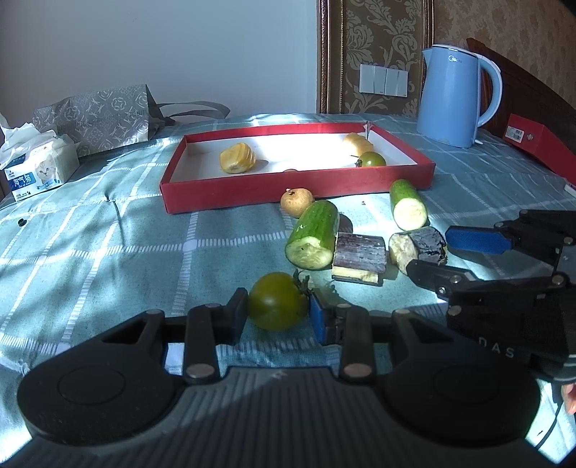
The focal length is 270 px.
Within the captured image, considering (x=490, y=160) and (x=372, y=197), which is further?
(x=490, y=160)

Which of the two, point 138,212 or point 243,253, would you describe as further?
point 138,212

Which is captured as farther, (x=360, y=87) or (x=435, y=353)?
(x=360, y=87)

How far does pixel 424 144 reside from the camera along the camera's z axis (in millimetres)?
467

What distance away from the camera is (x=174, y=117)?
1.869 feet

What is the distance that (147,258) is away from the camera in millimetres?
203

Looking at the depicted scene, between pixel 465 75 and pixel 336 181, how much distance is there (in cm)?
46.6

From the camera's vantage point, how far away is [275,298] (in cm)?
13.3

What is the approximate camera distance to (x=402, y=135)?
501 millimetres

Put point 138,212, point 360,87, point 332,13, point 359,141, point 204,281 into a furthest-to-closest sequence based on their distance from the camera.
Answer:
1. point 360,87
2. point 332,13
3. point 359,141
4. point 138,212
5. point 204,281

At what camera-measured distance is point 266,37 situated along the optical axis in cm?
62.6

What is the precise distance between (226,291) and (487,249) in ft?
0.62

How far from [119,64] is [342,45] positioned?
2.119 feet

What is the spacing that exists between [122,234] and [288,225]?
161 millimetres

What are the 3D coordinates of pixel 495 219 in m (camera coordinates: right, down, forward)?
(0.264, -0.011, 0.250)

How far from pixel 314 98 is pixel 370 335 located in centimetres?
74.7

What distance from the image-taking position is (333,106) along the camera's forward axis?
0.70 meters

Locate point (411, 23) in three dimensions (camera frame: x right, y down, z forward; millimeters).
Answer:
(411, -638, 576)

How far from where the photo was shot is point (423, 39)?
1.986 feet

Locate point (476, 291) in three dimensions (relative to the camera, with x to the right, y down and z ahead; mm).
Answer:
(97, 31, 103)

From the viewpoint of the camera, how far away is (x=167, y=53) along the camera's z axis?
1.960ft

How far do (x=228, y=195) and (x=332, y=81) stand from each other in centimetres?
58.5

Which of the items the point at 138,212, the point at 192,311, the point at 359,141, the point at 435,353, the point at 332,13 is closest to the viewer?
the point at 435,353
